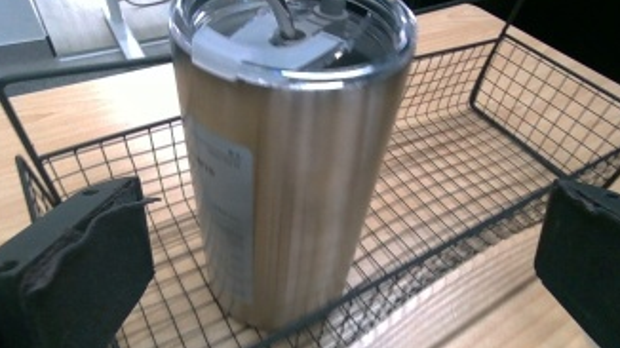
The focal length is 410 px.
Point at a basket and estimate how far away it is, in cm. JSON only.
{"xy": [508, 126], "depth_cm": 39.8}
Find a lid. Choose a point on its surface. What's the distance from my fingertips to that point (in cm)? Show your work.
Where the fingertips would meet: pixel (354, 207), depth ≈ 11.2 cm
Lid: pixel (354, 23), depth ≈ 15.8 cm
Ahead = object depth - fingertip depth = 15.8 - 11.2 = 4.6 cm
Right of the fingertips ≈ 0.4 cm
Down from the fingertips ≈ -7.0 cm
Distance = sqrt(ahead^2 + right^2 + down^2) = sqrt(4.6^2 + 0.4^2 + (-7.0)^2) = 8.4 cm
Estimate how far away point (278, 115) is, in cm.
12.9
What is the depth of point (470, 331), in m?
0.250
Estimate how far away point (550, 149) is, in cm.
38.1
